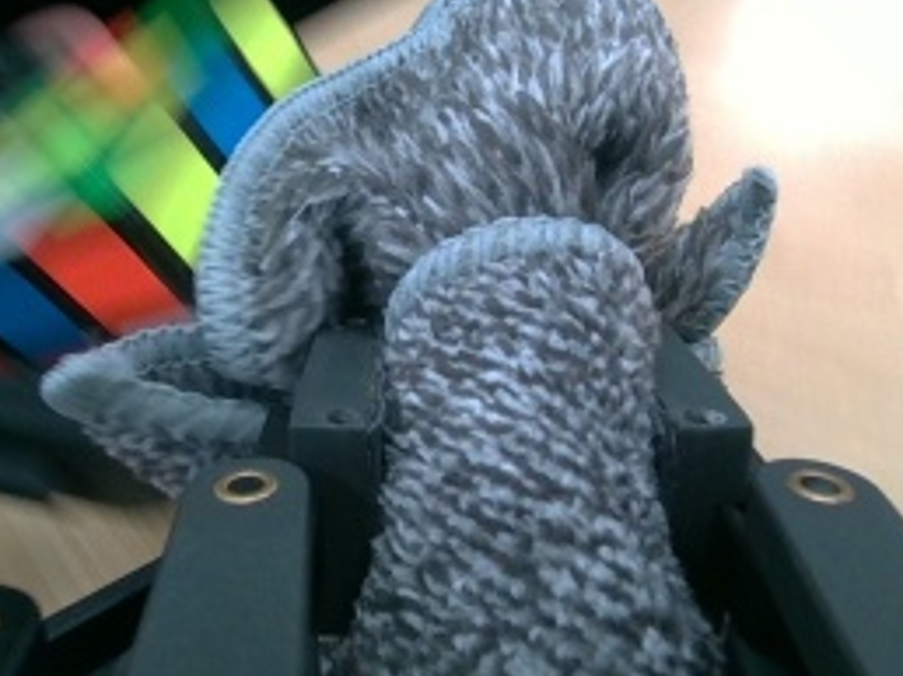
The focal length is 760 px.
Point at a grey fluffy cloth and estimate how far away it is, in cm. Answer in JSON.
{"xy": [449, 194], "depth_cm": 9.3}
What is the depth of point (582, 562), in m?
0.067
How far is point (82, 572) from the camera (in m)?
0.251
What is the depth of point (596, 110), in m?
0.093
